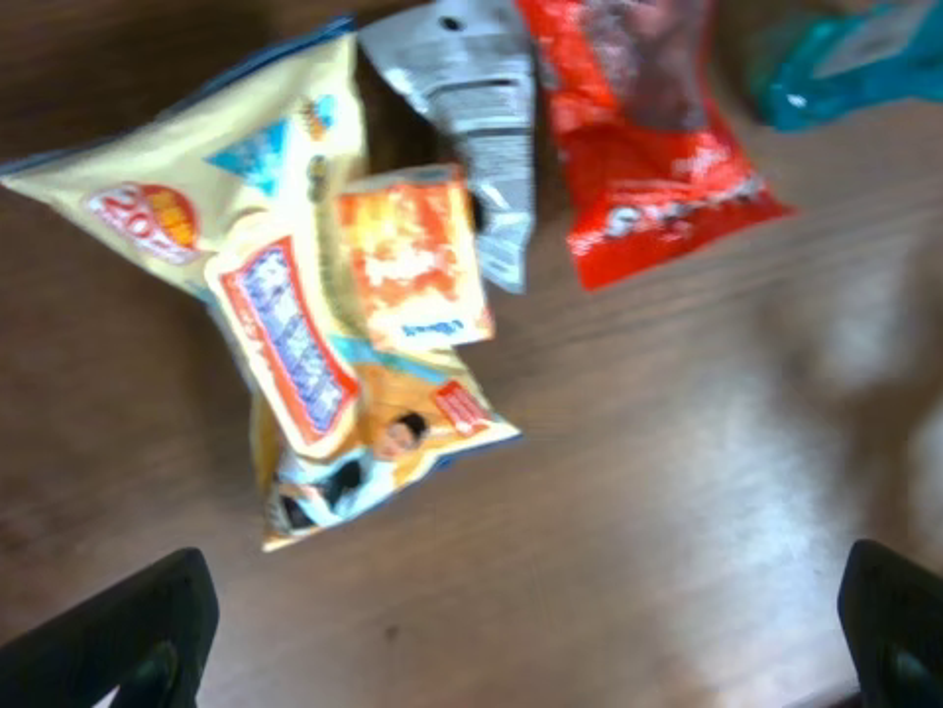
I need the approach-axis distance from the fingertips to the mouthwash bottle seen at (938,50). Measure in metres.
0.187 m in the pointing direction.
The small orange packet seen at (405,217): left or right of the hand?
Left, judging by the image.
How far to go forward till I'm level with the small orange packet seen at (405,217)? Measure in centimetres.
18.3 cm more.
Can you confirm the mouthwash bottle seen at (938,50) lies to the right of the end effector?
yes
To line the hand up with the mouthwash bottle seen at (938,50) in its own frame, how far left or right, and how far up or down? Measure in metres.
Shift 0.150 m right and 0.071 m up.
